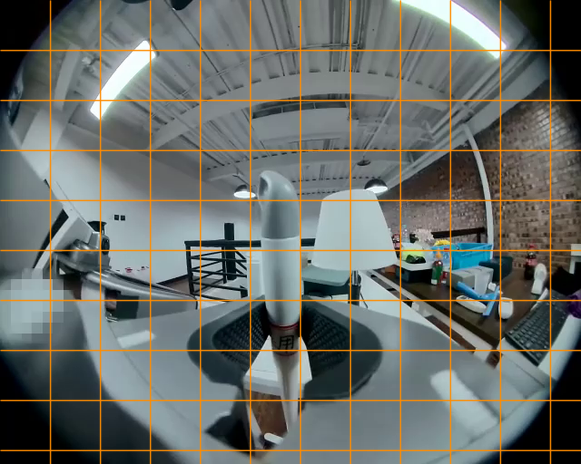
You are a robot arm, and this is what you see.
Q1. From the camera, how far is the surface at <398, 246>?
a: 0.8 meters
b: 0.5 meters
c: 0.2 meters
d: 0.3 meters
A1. a

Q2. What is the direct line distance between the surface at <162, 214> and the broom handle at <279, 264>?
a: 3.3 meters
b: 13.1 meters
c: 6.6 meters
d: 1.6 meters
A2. a

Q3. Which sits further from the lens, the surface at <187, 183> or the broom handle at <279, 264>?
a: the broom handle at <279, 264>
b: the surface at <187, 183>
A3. b

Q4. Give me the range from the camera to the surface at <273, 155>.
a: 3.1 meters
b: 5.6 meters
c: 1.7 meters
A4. a

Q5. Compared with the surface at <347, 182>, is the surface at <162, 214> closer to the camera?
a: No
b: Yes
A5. b

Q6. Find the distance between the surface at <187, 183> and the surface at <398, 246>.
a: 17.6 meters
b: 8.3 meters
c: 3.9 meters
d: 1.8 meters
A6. c

